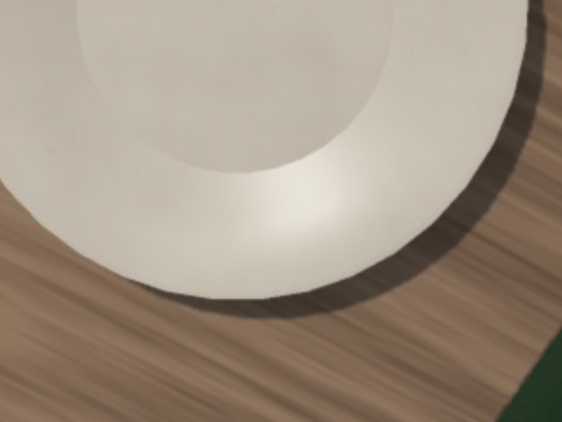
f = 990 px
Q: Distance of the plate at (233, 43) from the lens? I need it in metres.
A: 0.357m
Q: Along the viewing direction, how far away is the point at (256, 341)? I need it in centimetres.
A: 39.1cm
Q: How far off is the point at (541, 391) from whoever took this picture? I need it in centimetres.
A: 107.6cm
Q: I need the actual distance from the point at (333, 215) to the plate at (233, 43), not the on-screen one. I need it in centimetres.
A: 7.1cm
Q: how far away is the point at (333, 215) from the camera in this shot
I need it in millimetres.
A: 361mm
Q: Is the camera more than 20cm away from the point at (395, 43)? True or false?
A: True
